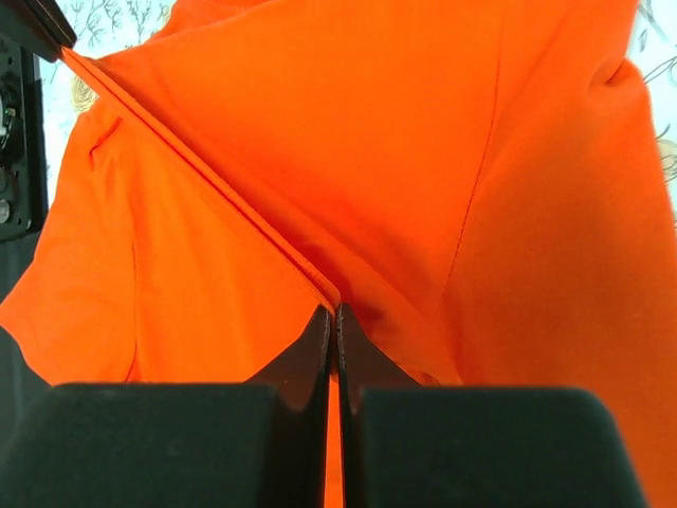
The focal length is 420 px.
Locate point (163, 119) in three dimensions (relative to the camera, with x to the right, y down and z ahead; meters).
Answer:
(-0.069, -0.055, 0.162)

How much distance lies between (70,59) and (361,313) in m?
0.144

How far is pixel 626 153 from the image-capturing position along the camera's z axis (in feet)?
0.503

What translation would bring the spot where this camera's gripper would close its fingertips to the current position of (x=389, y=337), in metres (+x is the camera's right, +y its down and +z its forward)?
(0.022, 0.012, 0.017)

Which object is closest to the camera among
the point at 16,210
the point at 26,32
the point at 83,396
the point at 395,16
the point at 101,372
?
the point at 83,396

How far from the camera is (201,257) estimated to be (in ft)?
0.820

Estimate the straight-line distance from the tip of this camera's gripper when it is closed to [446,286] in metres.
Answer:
0.055

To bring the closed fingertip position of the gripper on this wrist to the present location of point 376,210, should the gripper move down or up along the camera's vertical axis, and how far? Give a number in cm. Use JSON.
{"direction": "up", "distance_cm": 4.0}

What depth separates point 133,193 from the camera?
0.273m

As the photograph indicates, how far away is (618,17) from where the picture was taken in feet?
0.501

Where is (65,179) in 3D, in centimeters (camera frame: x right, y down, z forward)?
(-20.2, -5.8, 30.3)

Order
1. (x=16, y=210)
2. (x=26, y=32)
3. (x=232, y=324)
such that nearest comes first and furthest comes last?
(x=26, y=32)
(x=232, y=324)
(x=16, y=210)

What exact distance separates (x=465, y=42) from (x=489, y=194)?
64 millimetres

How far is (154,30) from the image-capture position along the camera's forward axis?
278mm

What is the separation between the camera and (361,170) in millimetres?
178

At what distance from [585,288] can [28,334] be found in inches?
15.05

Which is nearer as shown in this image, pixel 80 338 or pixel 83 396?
pixel 83 396

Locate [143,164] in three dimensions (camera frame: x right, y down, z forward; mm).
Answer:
(-130, -62, 274)

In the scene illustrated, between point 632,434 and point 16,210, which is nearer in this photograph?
point 632,434

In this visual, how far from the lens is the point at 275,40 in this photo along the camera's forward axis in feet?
0.584

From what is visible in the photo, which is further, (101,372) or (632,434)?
(101,372)

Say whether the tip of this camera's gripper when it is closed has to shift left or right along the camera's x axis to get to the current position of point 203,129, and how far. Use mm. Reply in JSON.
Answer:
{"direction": "left", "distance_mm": 54}

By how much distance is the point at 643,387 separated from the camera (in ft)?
0.496

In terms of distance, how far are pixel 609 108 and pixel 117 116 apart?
0.281 m

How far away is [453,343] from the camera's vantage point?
176 mm

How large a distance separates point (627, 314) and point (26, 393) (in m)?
0.415
